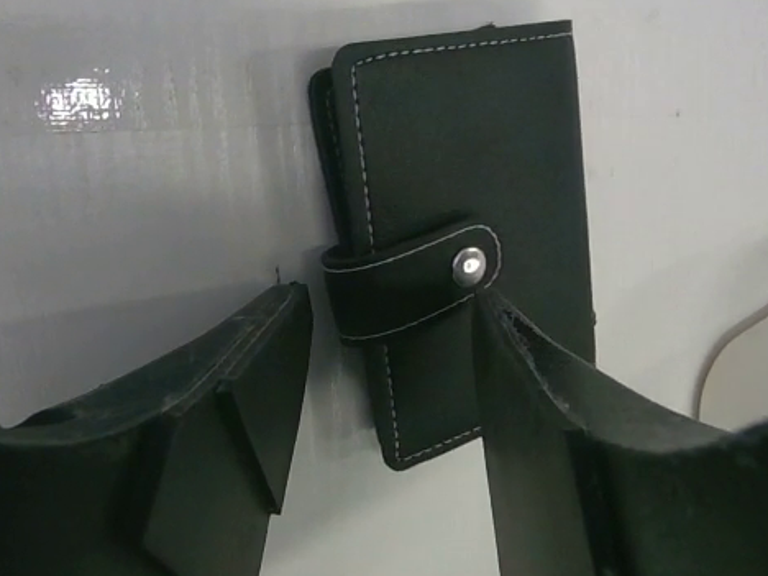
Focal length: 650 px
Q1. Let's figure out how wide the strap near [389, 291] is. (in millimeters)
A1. 20 millimeters

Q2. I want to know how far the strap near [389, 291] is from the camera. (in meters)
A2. 0.143 meters

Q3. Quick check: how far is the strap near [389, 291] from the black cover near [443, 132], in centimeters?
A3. 3.8 centimeters

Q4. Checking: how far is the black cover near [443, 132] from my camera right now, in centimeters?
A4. 14.7 centimeters

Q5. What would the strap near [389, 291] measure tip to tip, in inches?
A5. 1.6 inches

